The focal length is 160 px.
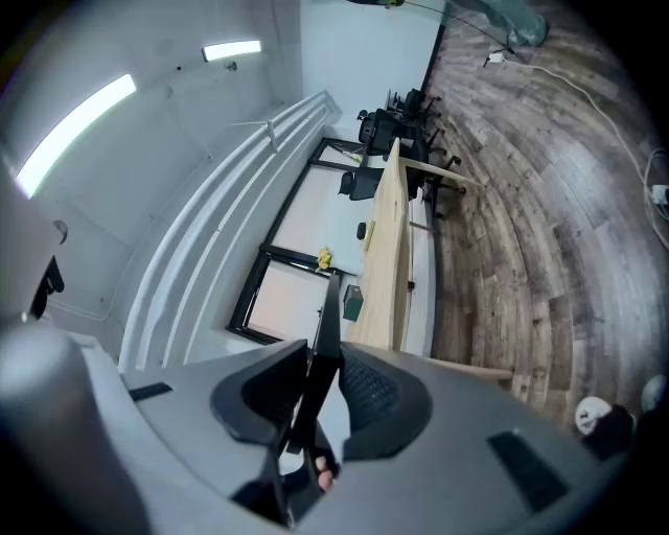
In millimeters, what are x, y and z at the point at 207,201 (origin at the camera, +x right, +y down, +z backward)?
(-942, -506, -1012)

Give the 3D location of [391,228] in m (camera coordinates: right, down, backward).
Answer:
(0.292, -0.174, -0.693)

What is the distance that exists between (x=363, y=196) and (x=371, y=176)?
12.73 inches

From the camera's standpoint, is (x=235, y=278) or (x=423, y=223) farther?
(x=423, y=223)

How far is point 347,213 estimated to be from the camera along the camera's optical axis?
1934 millimetres

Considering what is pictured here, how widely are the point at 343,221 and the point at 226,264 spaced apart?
4.485 ft

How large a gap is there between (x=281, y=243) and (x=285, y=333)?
0.97m

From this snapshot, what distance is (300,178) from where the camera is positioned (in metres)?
2.13

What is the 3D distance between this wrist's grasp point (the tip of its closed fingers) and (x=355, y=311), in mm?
803

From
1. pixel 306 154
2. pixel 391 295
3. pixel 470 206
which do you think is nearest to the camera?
pixel 391 295

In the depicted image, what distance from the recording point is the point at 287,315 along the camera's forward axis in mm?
1552

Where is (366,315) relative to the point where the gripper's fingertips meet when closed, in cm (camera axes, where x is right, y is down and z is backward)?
(18.4, 17.6, -60.0)

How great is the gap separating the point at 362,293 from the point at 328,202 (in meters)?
1.48

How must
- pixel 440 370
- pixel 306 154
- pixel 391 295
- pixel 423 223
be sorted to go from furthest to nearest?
1. pixel 306 154
2. pixel 423 223
3. pixel 391 295
4. pixel 440 370

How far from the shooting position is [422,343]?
47.53 inches

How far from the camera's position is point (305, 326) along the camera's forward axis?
153.1 cm

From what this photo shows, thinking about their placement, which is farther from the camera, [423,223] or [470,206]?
[423,223]

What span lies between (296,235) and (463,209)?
5.573 ft

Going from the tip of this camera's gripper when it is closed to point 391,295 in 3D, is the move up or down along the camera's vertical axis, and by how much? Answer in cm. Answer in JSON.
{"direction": "down", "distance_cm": 4.2}

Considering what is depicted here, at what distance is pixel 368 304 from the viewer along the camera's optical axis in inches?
28.53

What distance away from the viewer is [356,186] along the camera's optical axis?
1.73 metres

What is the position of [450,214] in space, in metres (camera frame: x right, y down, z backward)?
(1.173, -0.493, -1.270)

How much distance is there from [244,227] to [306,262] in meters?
0.73

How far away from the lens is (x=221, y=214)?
3.856ft

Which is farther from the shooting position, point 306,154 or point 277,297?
point 306,154

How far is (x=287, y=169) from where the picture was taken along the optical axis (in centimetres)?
178.2

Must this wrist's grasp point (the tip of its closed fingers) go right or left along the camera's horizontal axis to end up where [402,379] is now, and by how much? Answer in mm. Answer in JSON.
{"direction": "right", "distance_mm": 40}
